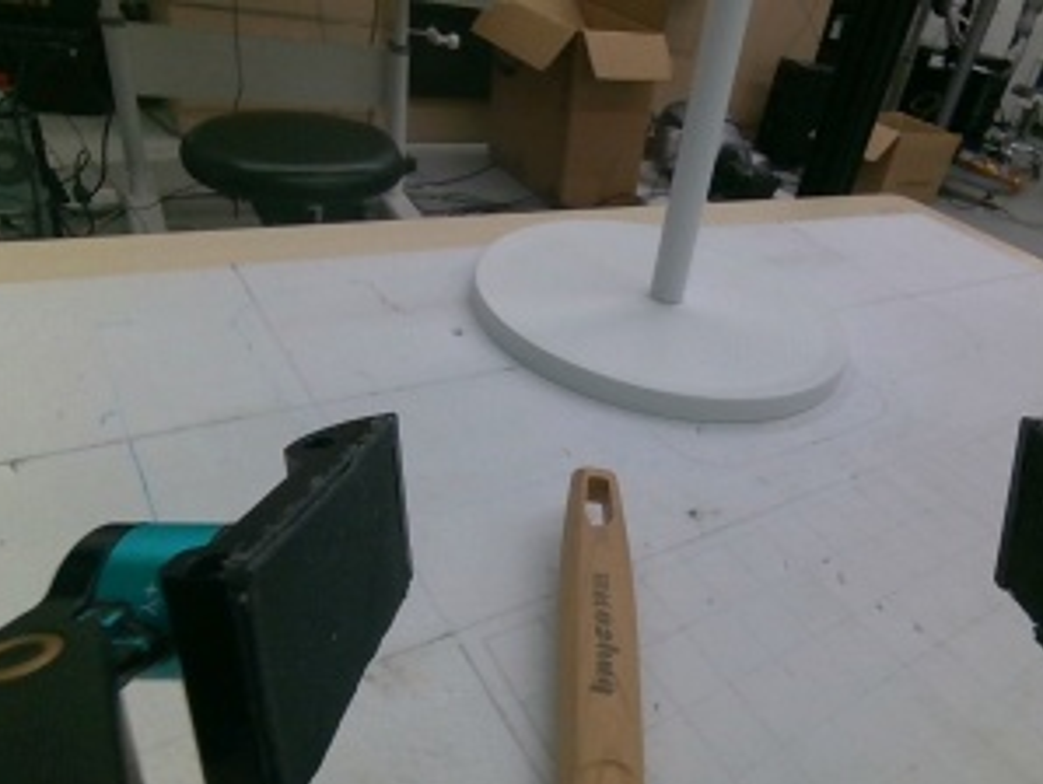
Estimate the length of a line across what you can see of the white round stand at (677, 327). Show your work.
True size ~ 20.1 cm
Endpoints: (477, 269), (839, 375)
Size in pixels = sqrt((839 - 477)**2 + (375 - 269)**2) = 377 px
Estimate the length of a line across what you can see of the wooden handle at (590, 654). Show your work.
True size ~ 2.1 cm
Endpoints: (558, 654), (635, 654)
Size in pixels = 635 - 558 = 77 px
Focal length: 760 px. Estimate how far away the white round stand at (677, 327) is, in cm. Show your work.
Distance from the camera = focal length * true size / size in pixels = 760 * 20.1 / 377 = 40.5 cm
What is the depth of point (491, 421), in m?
0.321
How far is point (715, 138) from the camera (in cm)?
37.5
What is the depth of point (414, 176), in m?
2.451
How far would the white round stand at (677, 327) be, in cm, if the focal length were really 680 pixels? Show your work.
Distance from the camera = focal length * true size / size in pixels = 680 * 20.1 / 377 = 36.3 cm
